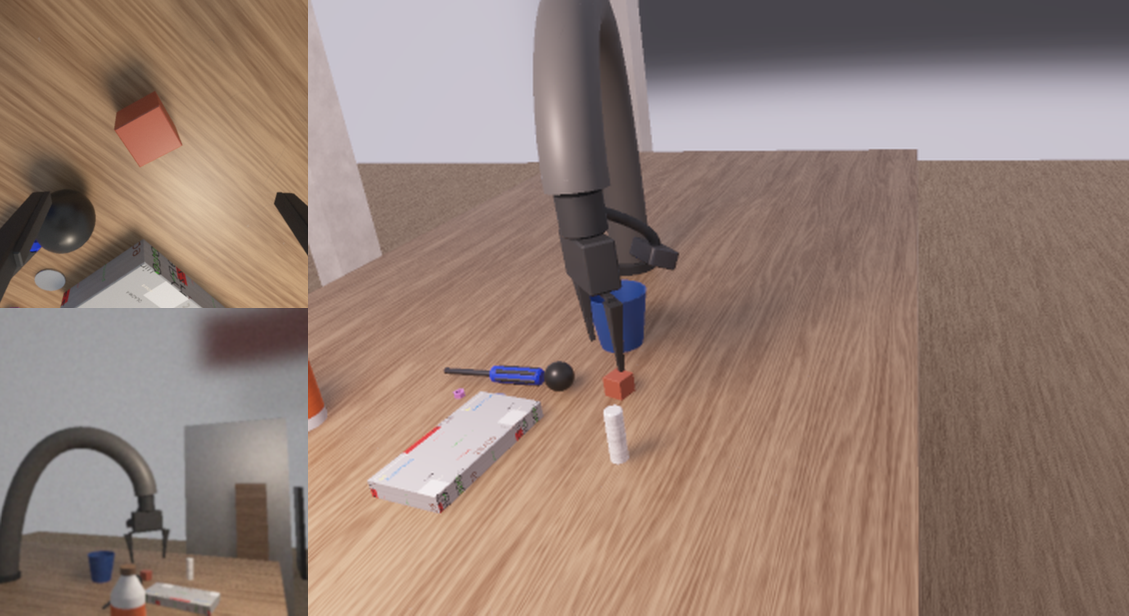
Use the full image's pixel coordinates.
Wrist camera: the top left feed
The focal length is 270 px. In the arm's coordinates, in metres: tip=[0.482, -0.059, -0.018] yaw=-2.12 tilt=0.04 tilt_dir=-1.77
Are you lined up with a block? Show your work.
Block: at (146, 129)
Going straight down, the gripper lands at: (157, 157)
Offset right in the picture ≈ -0.006 m
Offset up in the picture ≈ 0.017 m
Picture right, in the arm's axes = (cos(yaw), sin(yaw)) = (cos(-2.12), sin(-2.12)) = (-0.522, -0.853)
Picture up, in the arm's axes = (-sin(yaw), cos(yaw)) = (0.853, -0.522)
Move = offset right · picture right + offset up · picture up = -0.006 · (-0.522, -0.853) + 0.017 · (0.853, -0.522) = (0.018, -0.004) m
New position = tip + move = (0.482, -0.059) + (0.018, -0.004) = (0.500, -0.063) m
Length of the move = √(0.018² + (-0.004)²) = 0.018 m
Lined up (within 0.02 m)? 0.018 < 0.02, so yes
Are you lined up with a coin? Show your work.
Coin: at (50, 279)
Going straight down, the gripper lands at: (157, 157)
Offset right in the picture ≈ -0.082 m
Offset up in the picture ≈ -0.129 m
Picture right, in the arm's axes = (cos(yaw), sin(yaw)) = (cos(-2.12), sin(-2.12)) = (-0.522, -0.853)
Picture up, in the arm's axes = (-sin(yaw), cos(yaw)) = (0.853, -0.522)
Move = offset right · picture right + offset up · picture up = -0.082 · (-0.522, -0.853) + (-0.129) · (0.853, -0.522) = (-0.067, 0.137) m
New position = tip + move = (0.482, -0.059) + (-0.067, 0.137) = (0.415, 0.078) m
Length of the move = √((-0.067)² + 0.137²) = 0.153 m
Lined up (within 0.02 m)? 0.153 ≥ 0.02, so no
